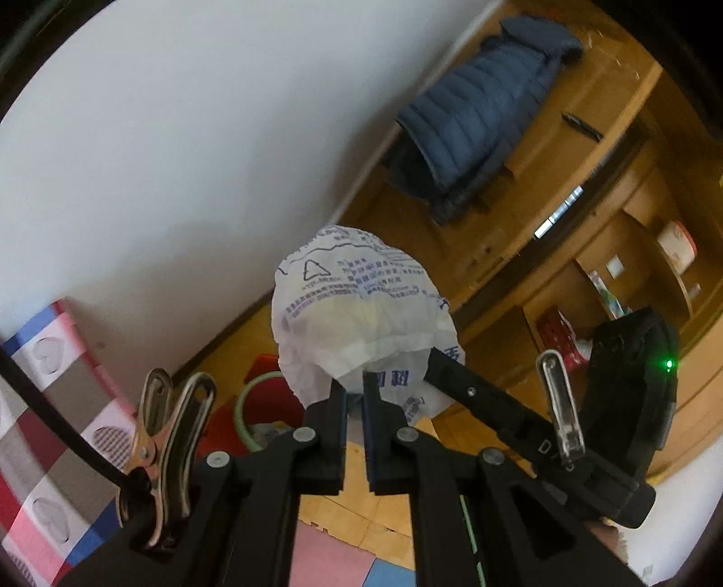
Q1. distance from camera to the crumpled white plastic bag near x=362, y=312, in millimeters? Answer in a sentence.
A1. Measured from the camera, the crumpled white plastic bag near x=362, y=312 is 113 mm away.

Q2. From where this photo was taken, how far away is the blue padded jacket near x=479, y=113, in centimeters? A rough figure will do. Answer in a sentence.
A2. Relative to the camera, the blue padded jacket near x=479, y=113 sits at a depth of 45 cm.

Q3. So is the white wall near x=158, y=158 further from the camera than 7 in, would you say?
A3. yes

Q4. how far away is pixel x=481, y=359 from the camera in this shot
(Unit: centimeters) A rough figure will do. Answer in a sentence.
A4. The distance between the lens and pixel x=481, y=359 is 131 cm.

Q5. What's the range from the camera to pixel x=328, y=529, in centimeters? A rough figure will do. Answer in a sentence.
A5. Measured from the camera, pixel x=328, y=529 is 84 cm away.

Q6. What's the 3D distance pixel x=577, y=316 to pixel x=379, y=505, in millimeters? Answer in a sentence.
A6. Measured in 3D, the distance from pixel x=577, y=316 to pixel x=379, y=505 is 1343 mm.

